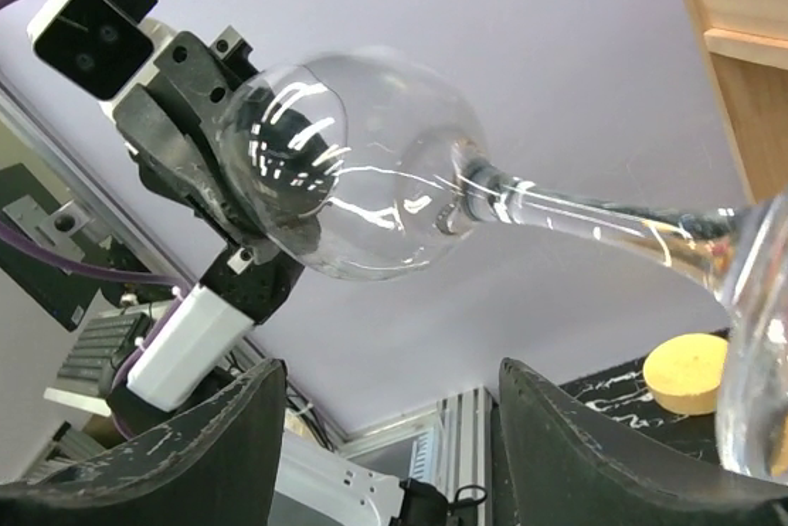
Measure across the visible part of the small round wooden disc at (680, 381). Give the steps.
Real span ≈ 10.2 cm
Edge pixels: (675, 413), (689, 335)
Span in pixels = √((689 − 675)² + (413 − 335)²) = 79 px
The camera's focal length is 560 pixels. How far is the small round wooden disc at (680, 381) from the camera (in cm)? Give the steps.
Distance from the camera = focal length × real span / span in pixels = 560 × 10.2 / 79 = 72.3 cm
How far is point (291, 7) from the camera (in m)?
0.61
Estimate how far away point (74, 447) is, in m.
2.11
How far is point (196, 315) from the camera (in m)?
0.44
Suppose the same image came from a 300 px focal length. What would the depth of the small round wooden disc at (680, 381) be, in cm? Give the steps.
Distance from the camera = focal length × real span / span in pixels = 300 × 10.2 / 79 = 38.7 cm
